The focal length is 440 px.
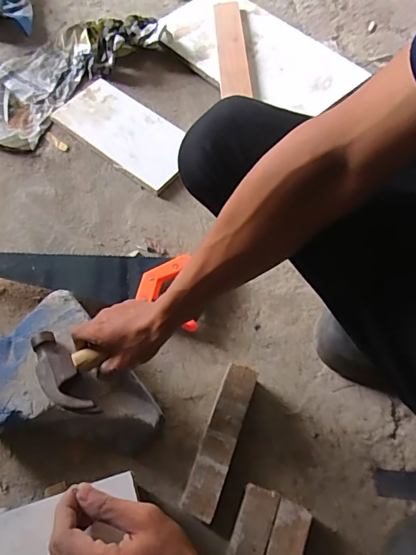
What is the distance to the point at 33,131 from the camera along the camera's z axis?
807mm

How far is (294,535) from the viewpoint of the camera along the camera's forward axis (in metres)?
0.524

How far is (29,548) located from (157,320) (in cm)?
23.2

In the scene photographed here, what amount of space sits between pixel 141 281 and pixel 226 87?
41.2cm

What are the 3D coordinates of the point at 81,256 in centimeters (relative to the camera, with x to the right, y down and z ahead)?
(-20.2, -3.4, 67.7)

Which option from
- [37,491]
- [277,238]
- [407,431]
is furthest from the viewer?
[407,431]

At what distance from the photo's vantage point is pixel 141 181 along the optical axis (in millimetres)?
767

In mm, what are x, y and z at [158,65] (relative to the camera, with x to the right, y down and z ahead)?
(-104, -436, 889)

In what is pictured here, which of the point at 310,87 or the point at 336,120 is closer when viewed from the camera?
the point at 336,120

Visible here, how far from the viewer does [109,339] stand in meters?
0.495

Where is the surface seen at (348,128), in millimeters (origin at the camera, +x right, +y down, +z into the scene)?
(97, -104, 309)

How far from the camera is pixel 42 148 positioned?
79.8cm

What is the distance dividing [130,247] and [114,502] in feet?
1.469

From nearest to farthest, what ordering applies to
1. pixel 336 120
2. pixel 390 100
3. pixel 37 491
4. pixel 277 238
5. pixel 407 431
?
pixel 390 100 → pixel 336 120 → pixel 277 238 → pixel 37 491 → pixel 407 431

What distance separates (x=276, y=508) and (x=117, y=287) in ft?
1.221

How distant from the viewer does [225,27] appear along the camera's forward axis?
0.907 m

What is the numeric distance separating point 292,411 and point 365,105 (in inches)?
17.33

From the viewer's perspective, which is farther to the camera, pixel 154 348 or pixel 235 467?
pixel 235 467

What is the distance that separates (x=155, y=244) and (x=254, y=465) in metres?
0.368

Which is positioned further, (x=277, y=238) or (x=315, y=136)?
(x=277, y=238)

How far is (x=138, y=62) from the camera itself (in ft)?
2.897

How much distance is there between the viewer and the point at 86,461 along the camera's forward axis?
59.2 centimetres

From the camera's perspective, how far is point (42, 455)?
0.574 m
